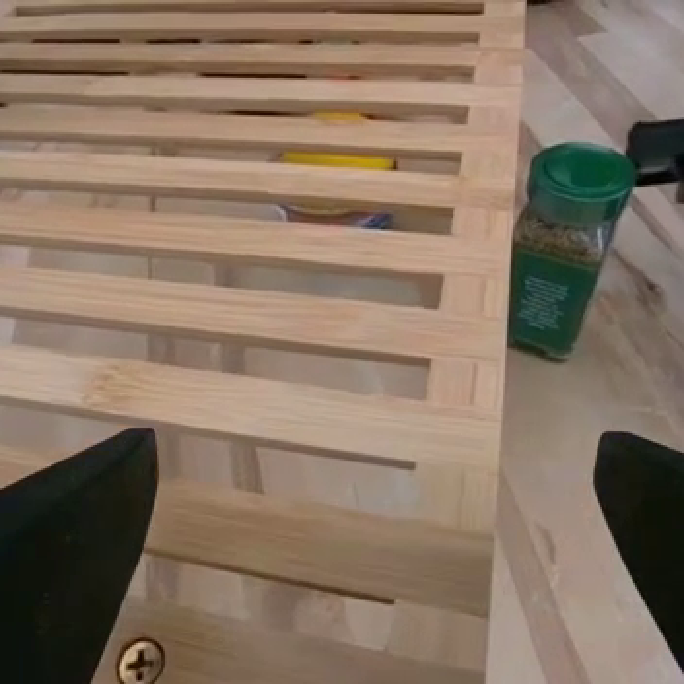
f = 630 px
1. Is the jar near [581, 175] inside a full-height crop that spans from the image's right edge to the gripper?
Yes
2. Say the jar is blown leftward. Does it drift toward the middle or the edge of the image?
The middle
